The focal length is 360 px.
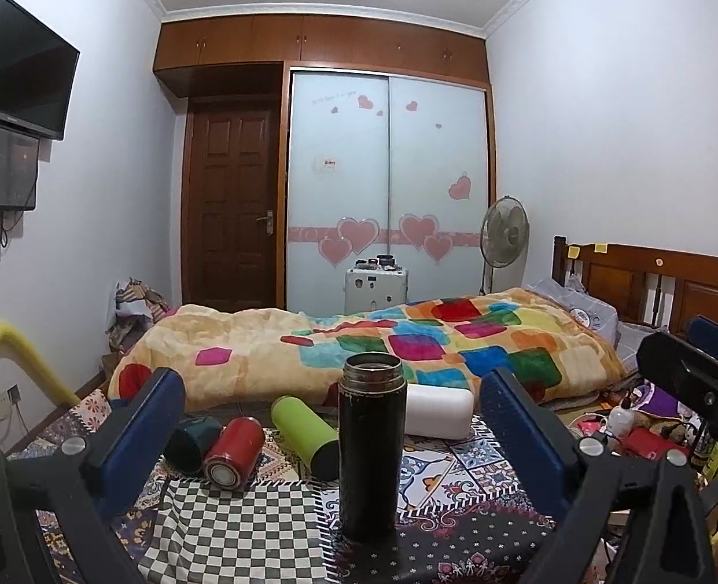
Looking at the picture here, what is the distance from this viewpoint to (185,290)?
9.413 feet

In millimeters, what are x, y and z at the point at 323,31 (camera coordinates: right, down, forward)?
(-228, -1877, 2063)

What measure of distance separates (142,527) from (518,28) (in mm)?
2862

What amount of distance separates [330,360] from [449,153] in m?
2.052

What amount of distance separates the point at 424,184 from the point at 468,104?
2.475 feet

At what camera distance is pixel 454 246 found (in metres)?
2.500

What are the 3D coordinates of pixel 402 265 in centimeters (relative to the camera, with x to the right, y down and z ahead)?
(30.4, -18.4, 247.1)

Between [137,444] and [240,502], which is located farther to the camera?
[240,502]

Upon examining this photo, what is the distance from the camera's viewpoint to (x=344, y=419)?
308mm

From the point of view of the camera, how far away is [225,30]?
1.948m

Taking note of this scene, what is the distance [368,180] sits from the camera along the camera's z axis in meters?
2.347

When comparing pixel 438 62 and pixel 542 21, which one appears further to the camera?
pixel 438 62

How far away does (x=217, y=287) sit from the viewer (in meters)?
2.907

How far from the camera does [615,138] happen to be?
48.18 inches

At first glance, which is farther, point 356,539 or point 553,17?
point 553,17

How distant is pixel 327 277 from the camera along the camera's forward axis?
2426 mm

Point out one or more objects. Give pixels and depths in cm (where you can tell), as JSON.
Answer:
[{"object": "patterned table", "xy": [240, 550], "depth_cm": 28.5}, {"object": "red cup", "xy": [235, 452], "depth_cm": 39.7}, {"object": "black flask", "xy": [371, 446], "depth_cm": 29.9}, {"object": "colourful blanket", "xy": [391, 348]}, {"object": "lime green cup", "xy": [305, 436], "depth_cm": 45.2}, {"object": "white cup", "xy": [438, 411], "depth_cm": 51.4}]

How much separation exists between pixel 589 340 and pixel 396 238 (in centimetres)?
158.8
